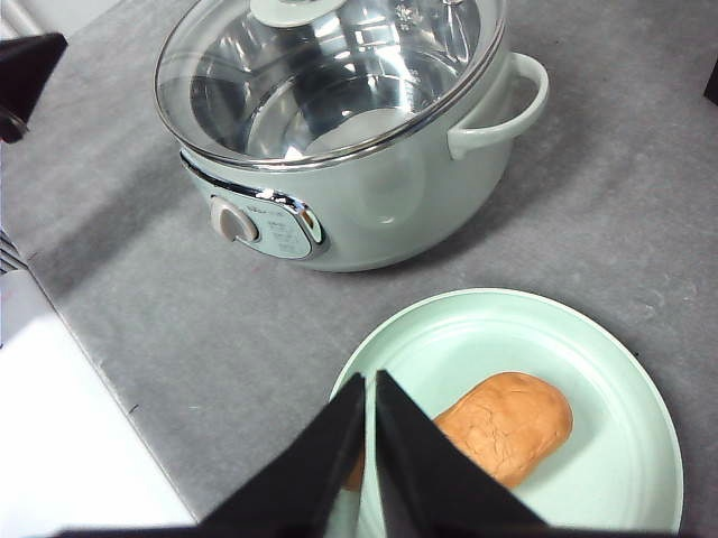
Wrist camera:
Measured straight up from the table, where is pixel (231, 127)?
Approximately 3 inches
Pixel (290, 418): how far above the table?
Approximately 0 inches
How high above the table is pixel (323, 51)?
Approximately 3 inches
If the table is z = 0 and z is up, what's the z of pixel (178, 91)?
Approximately 5 inches
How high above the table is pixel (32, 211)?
Approximately 0 inches
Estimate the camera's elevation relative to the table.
Approximately 13 inches
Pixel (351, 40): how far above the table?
Approximately 3 inches
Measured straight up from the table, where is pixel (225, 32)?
Approximately 5 inches
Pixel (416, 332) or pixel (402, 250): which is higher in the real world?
Pixel (402, 250)
